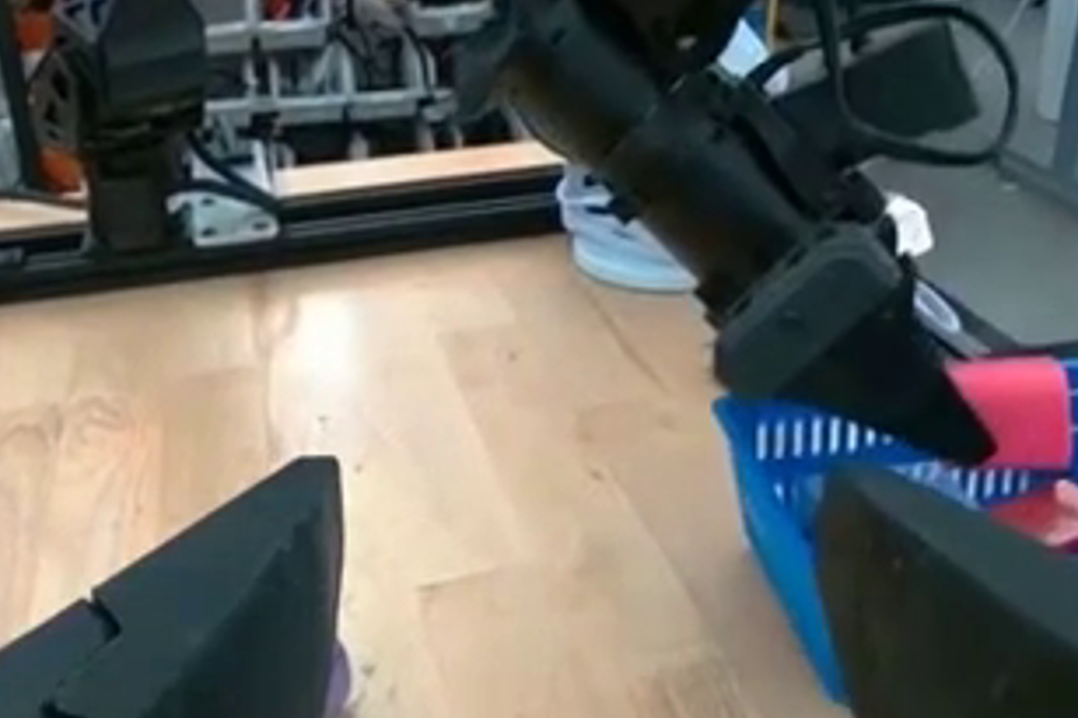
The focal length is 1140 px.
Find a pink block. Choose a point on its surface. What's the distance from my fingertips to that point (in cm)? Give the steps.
Where the fingertips would meet: at (572, 493), depth ≈ 10.9 cm
Pink block: at (1020, 415), depth ≈ 36.7 cm
Ahead = object depth − fingertip depth = 36.7 − 10.9 = 25.8 cm
Right of the fingertips ≈ 17.0 cm
Down from the fingertips ≈ 1.9 cm
Distance = √(ahead² + right² + down²) = √(25.8² + 17.0² + 1.9²) = 31.0 cm
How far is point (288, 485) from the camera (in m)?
0.10
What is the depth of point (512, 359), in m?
0.57
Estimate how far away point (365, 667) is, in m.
0.38
